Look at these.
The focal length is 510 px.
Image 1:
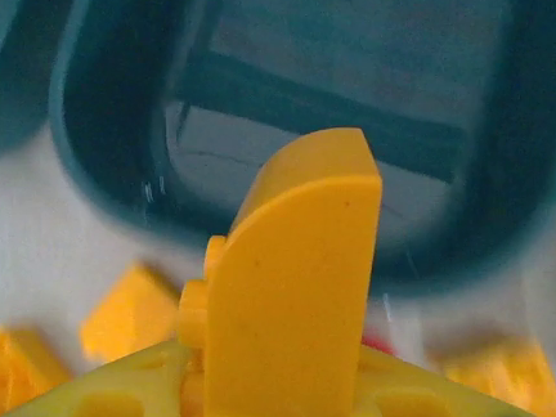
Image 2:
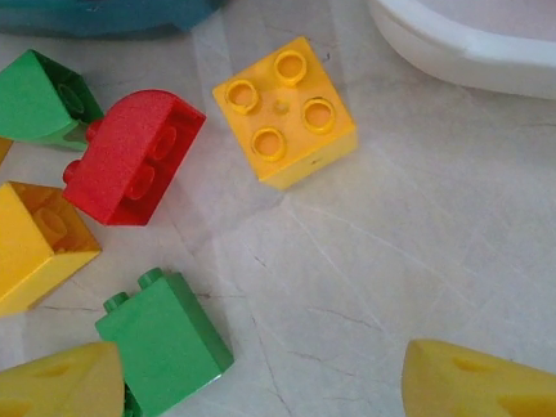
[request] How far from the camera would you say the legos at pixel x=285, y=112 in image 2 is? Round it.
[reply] 14 cm
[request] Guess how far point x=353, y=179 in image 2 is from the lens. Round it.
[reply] 18 cm
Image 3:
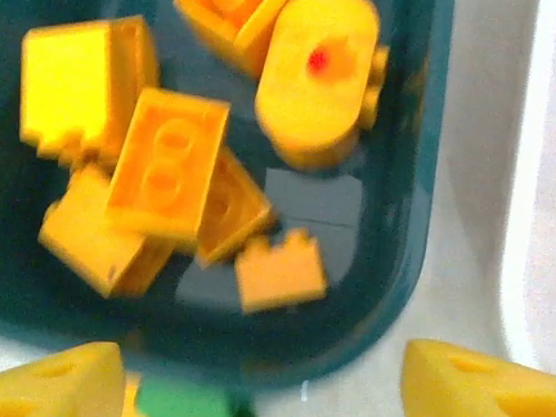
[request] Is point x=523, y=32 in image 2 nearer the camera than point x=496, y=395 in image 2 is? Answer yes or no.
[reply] no
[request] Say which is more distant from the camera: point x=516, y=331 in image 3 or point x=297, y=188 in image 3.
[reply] point x=297, y=188 in image 3
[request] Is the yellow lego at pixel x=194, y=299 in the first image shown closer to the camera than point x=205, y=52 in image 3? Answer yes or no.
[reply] yes
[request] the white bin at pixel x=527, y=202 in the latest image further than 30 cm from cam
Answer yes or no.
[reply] no
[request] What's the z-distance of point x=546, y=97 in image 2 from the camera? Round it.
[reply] 15 cm
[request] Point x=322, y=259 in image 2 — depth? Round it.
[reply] 18 cm
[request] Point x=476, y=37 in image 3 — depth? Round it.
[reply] 21 cm
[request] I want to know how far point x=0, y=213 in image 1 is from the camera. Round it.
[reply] 23 cm
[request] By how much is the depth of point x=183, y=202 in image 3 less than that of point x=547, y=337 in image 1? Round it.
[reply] 4 cm
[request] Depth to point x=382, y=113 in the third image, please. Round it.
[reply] 20 cm
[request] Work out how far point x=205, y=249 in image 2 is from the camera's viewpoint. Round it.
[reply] 19 cm
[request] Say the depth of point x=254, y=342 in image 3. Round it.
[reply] 18 cm
